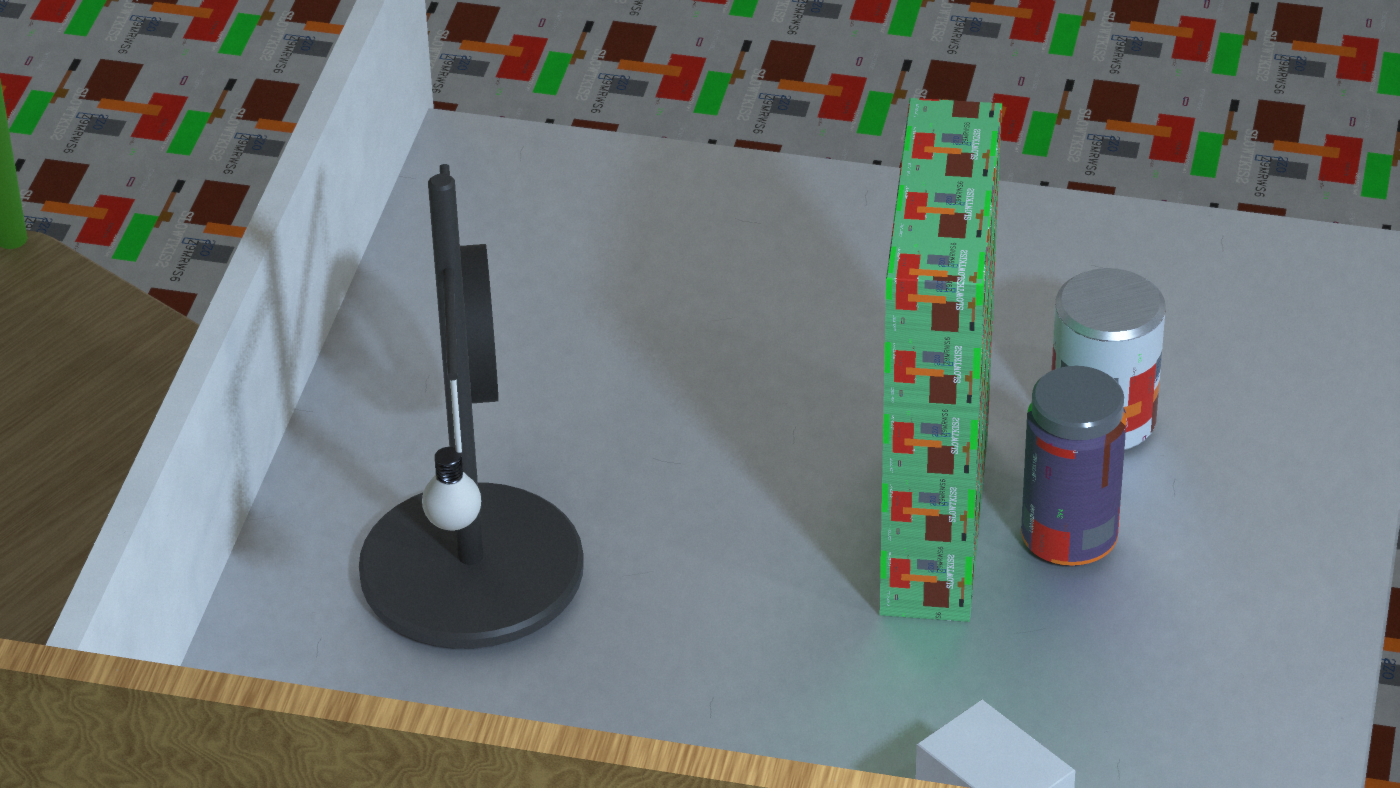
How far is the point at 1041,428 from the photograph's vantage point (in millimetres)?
2560

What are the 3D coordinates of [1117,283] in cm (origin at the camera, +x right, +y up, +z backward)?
(28.2, 7.5, -267.2)

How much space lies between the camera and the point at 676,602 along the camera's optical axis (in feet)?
8.558

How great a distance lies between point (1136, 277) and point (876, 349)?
0.212m

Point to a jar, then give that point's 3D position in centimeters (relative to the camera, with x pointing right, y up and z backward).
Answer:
[1073, 465], at (24.2, -4.6, -255.9)

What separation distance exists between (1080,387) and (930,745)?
11.41 inches

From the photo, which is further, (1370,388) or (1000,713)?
(1370,388)

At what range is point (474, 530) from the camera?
2.598m

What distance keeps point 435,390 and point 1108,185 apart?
1.749 meters

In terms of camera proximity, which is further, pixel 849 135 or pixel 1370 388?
pixel 849 135

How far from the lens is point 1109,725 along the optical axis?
8.267 ft

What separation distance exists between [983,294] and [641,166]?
59.4cm

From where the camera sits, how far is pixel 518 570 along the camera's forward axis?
8.574 ft

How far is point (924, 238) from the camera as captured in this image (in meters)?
2.428

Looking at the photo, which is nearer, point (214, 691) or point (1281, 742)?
point (214, 691)

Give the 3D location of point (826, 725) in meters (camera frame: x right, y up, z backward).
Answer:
(0.081, -0.212, -2.524)

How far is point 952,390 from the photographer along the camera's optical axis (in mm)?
2455

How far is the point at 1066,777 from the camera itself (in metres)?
2.388
